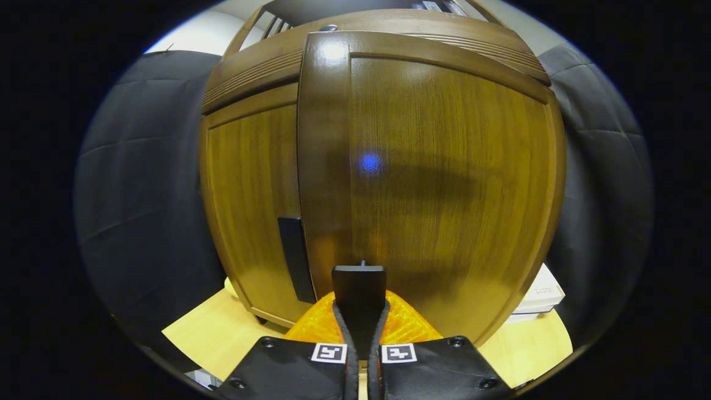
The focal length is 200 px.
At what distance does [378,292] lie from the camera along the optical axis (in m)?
0.108

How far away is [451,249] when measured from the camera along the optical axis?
15.3cm

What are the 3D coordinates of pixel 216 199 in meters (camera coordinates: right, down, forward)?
(-0.201, -0.003, 0.231)

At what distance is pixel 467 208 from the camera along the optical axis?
0.139m

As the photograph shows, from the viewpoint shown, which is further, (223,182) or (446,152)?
(223,182)

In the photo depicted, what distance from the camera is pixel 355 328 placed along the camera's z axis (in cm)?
8.4

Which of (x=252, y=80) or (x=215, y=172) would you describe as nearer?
(x=252, y=80)

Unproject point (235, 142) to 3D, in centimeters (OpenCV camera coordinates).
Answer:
(-14.1, -7.8, 18.9)

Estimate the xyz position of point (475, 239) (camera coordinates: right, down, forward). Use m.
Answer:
(0.105, 0.039, 0.144)

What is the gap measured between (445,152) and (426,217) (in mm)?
61

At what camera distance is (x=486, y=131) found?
117mm

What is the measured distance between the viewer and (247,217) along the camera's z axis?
0.217 meters

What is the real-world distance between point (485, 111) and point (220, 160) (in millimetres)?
291

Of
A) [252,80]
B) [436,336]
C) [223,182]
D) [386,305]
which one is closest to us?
[436,336]

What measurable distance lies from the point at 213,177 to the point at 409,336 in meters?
0.293

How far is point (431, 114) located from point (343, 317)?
6.63 inches

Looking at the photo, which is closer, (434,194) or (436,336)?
(436,336)

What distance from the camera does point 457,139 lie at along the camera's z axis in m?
0.126

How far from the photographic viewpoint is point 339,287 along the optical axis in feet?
0.361

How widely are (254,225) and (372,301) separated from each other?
0.178m

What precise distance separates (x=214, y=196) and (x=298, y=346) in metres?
0.262

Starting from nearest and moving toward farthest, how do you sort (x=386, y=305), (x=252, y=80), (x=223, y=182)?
(x=386, y=305)
(x=252, y=80)
(x=223, y=182)

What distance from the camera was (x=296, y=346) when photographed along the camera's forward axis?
5.8 centimetres
